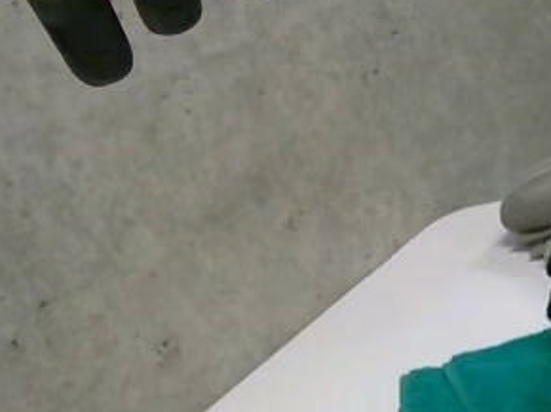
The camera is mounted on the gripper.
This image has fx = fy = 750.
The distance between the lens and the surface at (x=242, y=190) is 80.8 centimeters.
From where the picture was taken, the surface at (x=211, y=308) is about 76.1 centimeters away.
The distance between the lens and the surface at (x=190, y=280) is 75.2 centimeters.
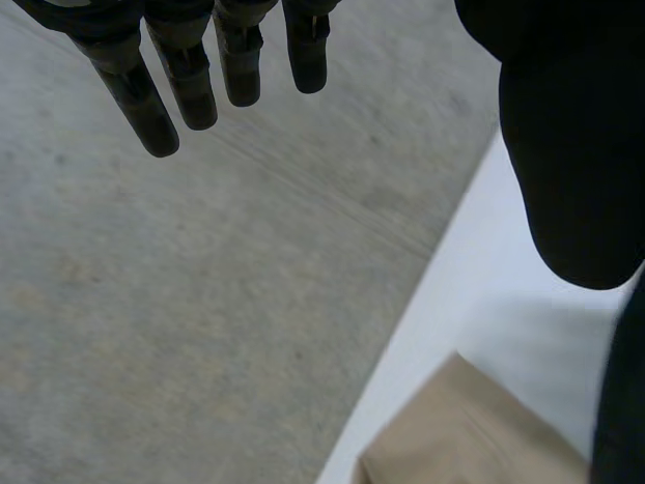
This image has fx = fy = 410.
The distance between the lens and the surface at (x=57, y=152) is 51.3 centimeters.
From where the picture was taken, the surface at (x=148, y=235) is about 52.2 centimeters away.
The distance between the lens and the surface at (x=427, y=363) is 40.8 centimeters.
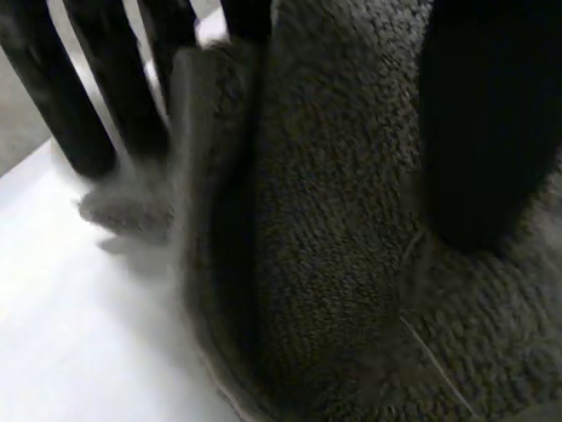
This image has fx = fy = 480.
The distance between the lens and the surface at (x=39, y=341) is 20.7 centimeters.
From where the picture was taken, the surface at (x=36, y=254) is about 28.6 centimeters away.
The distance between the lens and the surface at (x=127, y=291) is 20.9 centimeters.
